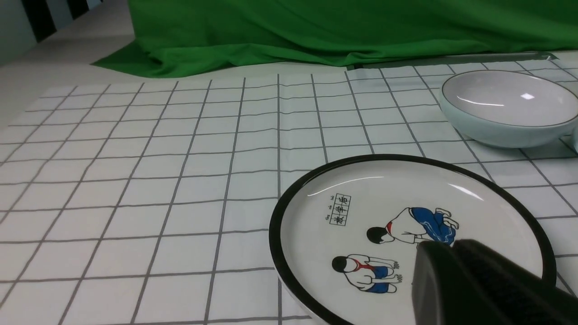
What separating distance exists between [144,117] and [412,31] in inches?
16.00

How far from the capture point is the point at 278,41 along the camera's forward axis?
64.9 cm

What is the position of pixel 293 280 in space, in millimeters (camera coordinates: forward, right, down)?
(273, 2, 76)

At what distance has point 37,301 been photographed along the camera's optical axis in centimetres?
29.4

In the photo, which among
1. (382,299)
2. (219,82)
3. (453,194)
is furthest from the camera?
(219,82)

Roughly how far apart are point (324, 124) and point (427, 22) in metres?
0.262

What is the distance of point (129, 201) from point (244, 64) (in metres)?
0.342

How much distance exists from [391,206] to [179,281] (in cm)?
17.9

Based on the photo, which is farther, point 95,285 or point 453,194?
point 453,194

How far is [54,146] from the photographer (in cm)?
47.9

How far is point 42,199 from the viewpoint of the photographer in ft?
1.292

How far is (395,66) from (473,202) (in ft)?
1.085

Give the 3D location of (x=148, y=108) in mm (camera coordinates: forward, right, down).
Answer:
(546, -189, -79)

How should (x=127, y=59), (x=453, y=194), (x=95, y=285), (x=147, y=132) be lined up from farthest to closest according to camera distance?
(x=127, y=59) → (x=147, y=132) → (x=453, y=194) → (x=95, y=285)

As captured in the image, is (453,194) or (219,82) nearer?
(453,194)

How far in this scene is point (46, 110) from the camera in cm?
55.9

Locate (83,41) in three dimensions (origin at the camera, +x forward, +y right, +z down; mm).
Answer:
(812, -410, -250)

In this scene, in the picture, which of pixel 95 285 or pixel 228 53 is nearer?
pixel 95 285

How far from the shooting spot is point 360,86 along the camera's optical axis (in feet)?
1.845

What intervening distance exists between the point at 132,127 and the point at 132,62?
220 millimetres

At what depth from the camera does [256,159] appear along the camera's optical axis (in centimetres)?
43.0

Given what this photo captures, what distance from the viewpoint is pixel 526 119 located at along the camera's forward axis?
1.477ft

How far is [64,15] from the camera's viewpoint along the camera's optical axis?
96.0cm
